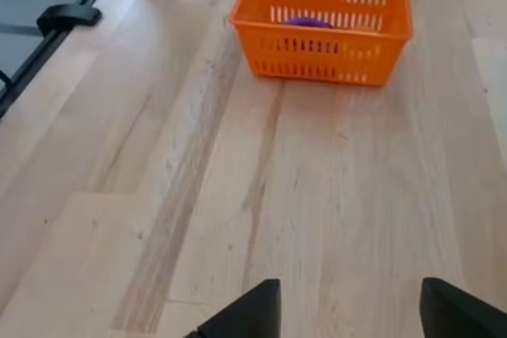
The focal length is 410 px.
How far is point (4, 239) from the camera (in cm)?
27.1
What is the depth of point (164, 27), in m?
0.43
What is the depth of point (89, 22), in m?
0.42
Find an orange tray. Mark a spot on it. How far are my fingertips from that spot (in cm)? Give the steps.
Where the fingertips would meet: at (350, 295), depth: about 10.9 cm
Orange tray: at (347, 52), depth: about 34.7 cm
Ahead = object depth - fingertip depth = 34.7 - 10.9 = 23.8 cm
Right of the fingertips: about 2.0 cm
Down from the fingertips: about -16.6 cm
Total distance = sqrt(ahead^2 + right^2 + down^2) = sqrt(23.8^2 + 2.0^2 + (-16.6)^2) = 29.1 cm
